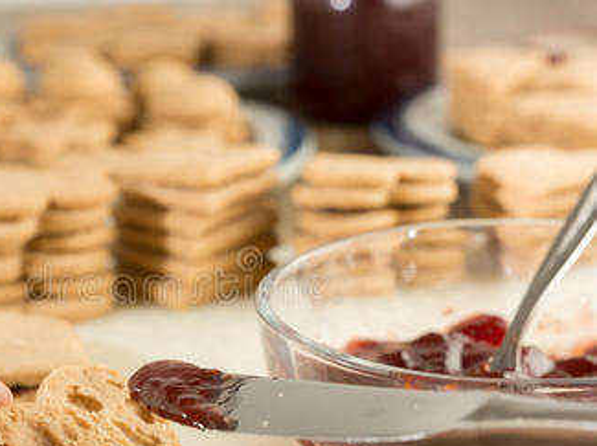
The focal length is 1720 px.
### Distance of the red jam @ x=184, y=393 from the lens?
(a) 444 millimeters
(b) 721 millimeters
(c) 1172 millimeters
(a)

### How long is the red jam @ x=184, y=393, measured along its longest visible side?
(a) 58 millimeters
(b) 29 millimeters
(b)

### The stack of cookie @ x=24, y=246 is how far from the red jam @ x=184, y=393?
(a) 192 millimeters
(b) 397 millimeters
(a)

